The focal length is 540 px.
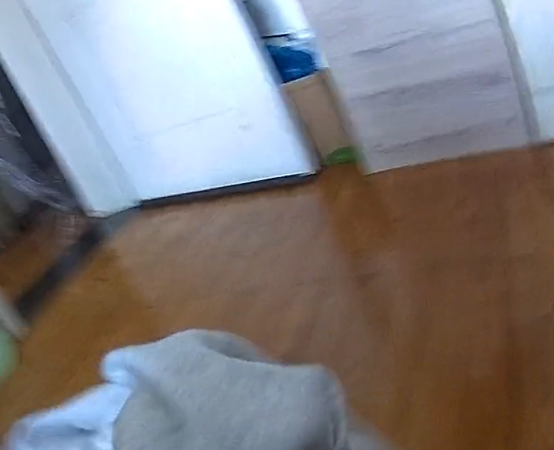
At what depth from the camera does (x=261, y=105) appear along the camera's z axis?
1402 mm

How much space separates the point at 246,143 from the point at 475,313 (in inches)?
34.02

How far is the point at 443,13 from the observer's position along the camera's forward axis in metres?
1.099

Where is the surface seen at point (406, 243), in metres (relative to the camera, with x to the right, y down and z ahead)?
(0.249, 0.029, 1.036)

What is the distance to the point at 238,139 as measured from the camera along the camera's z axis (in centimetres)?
149.0

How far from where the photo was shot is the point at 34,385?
108.1 cm

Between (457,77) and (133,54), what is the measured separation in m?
0.856

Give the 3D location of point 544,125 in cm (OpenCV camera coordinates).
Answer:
(61.8, -25.3, 114.6)

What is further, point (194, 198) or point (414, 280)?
point (194, 198)

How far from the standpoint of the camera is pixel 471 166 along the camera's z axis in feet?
4.068

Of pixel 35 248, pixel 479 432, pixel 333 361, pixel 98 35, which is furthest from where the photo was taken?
pixel 35 248

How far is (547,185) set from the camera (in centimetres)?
104.0

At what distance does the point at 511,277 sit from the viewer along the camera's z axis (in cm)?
83.1

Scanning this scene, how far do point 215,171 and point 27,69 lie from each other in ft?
2.316

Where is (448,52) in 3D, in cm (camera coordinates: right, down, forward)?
(38.9, -39.4, 114.2)

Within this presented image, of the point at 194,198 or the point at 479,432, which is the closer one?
the point at 479,432

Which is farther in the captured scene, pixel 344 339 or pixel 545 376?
pixel 344 339

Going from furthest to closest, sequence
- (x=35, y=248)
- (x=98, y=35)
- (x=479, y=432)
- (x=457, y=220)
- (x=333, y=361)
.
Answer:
(x=35, y=248) > (x=98, y=35) > (x=457, y=220) > (x=333, y=361) > (x=479, y=432)

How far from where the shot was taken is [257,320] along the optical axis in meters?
0.989

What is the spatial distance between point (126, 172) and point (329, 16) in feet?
2.832

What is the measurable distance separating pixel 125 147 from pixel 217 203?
0.337m

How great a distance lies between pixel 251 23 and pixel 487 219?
736mm

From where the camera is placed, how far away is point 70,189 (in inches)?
81.12
